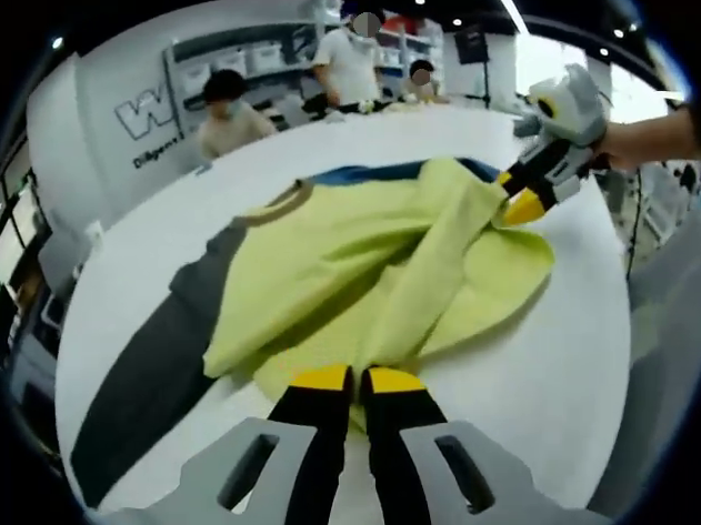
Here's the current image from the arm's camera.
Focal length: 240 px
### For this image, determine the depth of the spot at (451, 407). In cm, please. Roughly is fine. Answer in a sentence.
Relative to the camera, the spot at (451, 407) sits at a depth of 11 centimetres.

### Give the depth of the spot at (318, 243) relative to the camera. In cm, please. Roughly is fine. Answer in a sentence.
From the viewpoint of this photo, the spot at (318, 243) is 23 centimetres away.

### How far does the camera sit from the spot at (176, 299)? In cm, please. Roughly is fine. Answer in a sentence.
In this image, the depth of the spot at (176, 299) is roughly 20 centimetres.

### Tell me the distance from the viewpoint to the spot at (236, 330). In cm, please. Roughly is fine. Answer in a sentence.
Looking through the camera, the spot at (236, 330) is about 15 centimetres away.

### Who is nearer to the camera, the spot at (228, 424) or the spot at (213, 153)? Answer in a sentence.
Of the spot at (228, 424) and the spot at (213, 153), the camera is closer to the spot at (228, 424).

